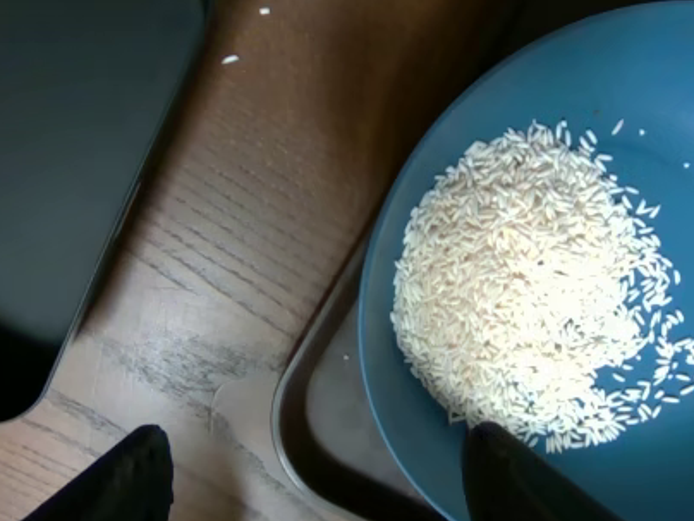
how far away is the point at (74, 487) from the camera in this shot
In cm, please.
I'd say 6.9 centimetres.
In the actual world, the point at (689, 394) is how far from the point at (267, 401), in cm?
It's about 18.4 centimetres.
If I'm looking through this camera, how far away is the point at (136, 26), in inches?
8.1 inches, roughly.
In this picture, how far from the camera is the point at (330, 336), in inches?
The point at (330, 336) sits about 9.3 inches away.
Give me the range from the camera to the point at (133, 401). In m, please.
The point at (133, 401) sits about 0.239 metres away.
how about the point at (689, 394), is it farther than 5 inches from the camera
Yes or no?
Yes.
